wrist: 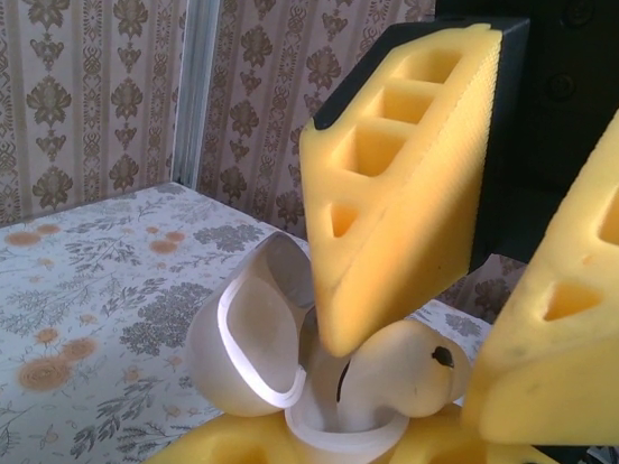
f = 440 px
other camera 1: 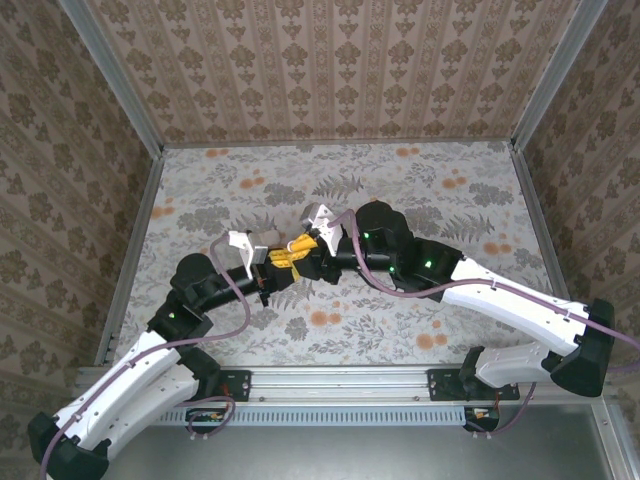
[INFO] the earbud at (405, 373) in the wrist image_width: 0.015 m.
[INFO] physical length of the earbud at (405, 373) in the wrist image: 0.021 m.
